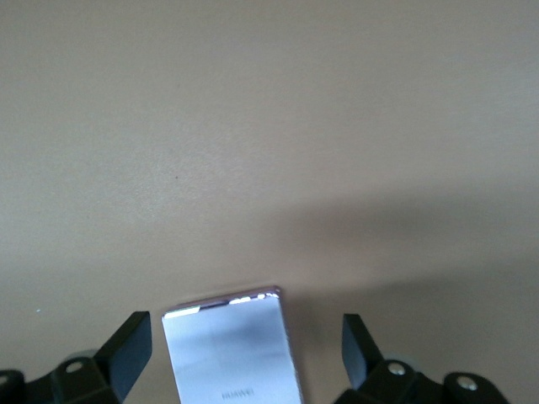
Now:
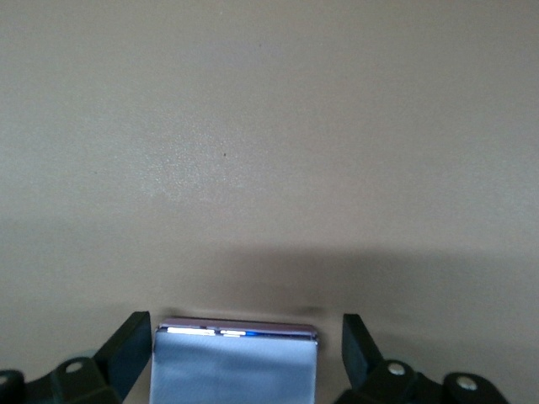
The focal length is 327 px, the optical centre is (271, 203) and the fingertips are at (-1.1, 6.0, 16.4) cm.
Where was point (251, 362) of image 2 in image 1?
[235, 323]
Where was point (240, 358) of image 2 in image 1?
[227, 325]
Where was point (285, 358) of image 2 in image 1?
[259, 315]
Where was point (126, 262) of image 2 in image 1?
[130, 276]
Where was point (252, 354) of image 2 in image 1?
[235, 319]
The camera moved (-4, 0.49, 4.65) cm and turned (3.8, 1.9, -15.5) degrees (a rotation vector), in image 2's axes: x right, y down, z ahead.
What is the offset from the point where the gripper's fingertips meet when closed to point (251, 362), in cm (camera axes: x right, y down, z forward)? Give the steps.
In image 1: (235, 323)
Lens distortion: small
With the camera's turn undone = (235, 323) rotated by (-3.8, -1.9, 15.5) degrees = (188, 333)
Shift in x = 188 - 251 = -63 px
Pixels from centre = 188 - 271 = -83 px
Depth = (focal length × move right - pixels from centre × move ahead) / shift = (327 × (-4) - (-83) × 4.65) / (-63) = (-1308 - (-385.95)) / (-63) = -922.05 / (-63) = 14.6 cm
Right of the camera = (x - centre x) × depth / focal length = (251 - 271) × 14.6 / 327 = -0.9 cm
Down from the camera = (y - centre y) × depth / focal length = (362 - 203) × 14.6 / 327 = 7.1 cm
From the fingertips = (right, down, depth) - fingertips = (-0.9, 7.1, 14.6) - (-1.1, 6.0, 16.4) = (0.2, 1.1, -1.8) cm
Would closing now pinch that exact spot? maybe
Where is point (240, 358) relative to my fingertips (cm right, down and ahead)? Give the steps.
In image 1: (227, 325)
Lens distortion: small
With the camera's turn undone = (227, 325) rotated by (-3.8, -1.9, 15.5) degrees = (180, 333)
Shift in x = 180 - 240 = -60 px
Pixels from centre = 180 - 271 = -91 px
Depth = (focal length × move right - pixels from centre × move ahead) / shift = (327 × (-4) - (-91) × 4.65) / (-60) = (-1308 - (-423.15)) / (-60) = -884.85 / (-60) = 14.7 cm
Right of the camera = (x - centre x) × depth / focal length = (240 - 271) × 14.7 / 327 = -1.4 cm
Down from the camera = (y - centre y) × depth / focal length = (358 - 203) × 14.7 / 327 = 7.0 cm
From the fingertips = (right, down, depth) - fingertips = (-1.4, 7.0, 14.7) - (-1.1, 6.0, 16.4) = (-0.3, 1.0, -1.7) cm
Would closing now pinch that exact spot? yes
